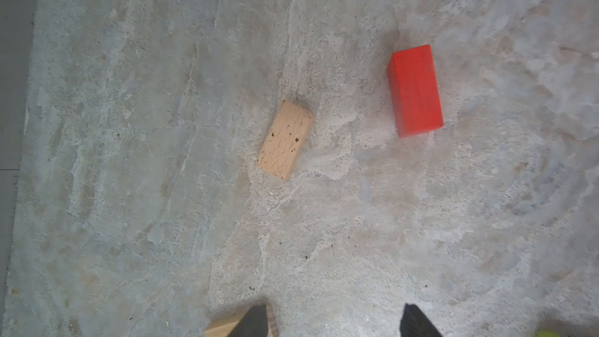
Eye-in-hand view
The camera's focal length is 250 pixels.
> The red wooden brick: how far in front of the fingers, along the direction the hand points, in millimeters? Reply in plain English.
Ignoring sideways offset, the red wooden brick is ahead of the fingertips along the gripper's axis by 138 mm.
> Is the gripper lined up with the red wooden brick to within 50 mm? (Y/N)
N
